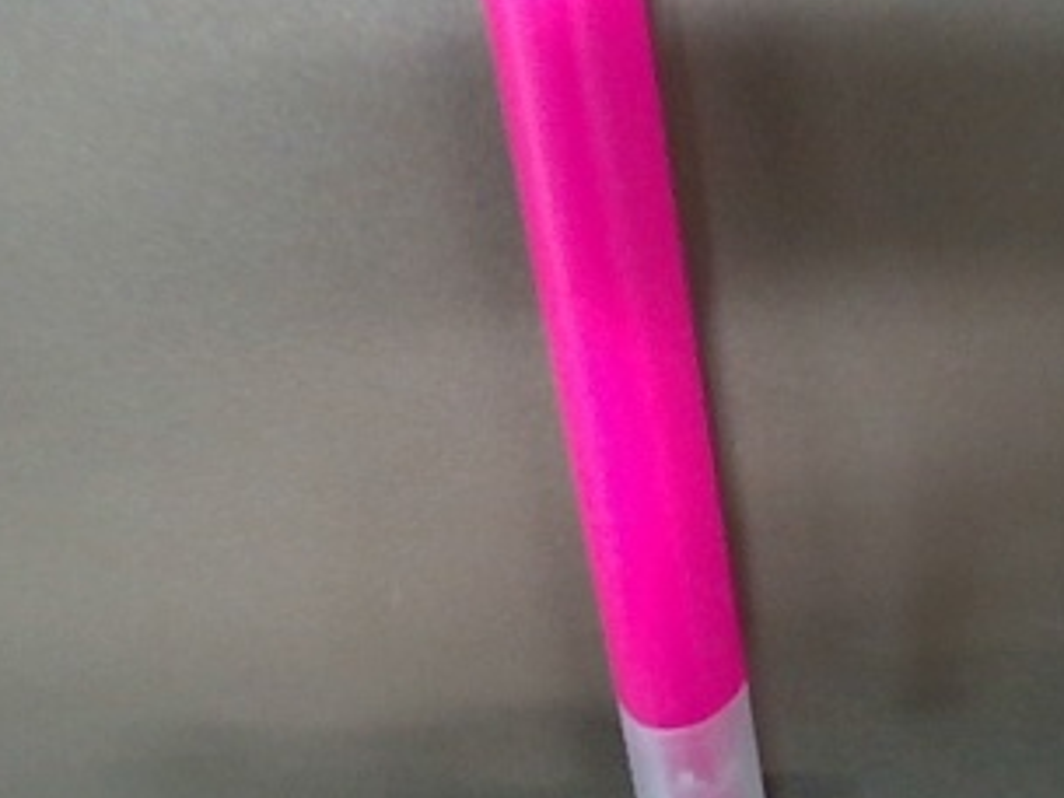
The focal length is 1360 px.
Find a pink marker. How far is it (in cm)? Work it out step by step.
Pixel: (610, 358)
Edges: (557, 392), (702, 367)
Size in pixels = √((702 - 557)² + (392 - 367)²) = 147 px
Actual size ≈ 1.5 cm
Depth = focal length × actual size / size in pixels = 1360 × 1.5 / 147 = 13.9 cm
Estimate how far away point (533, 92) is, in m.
0.128
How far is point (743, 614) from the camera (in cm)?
15.9
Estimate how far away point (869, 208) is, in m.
0.141
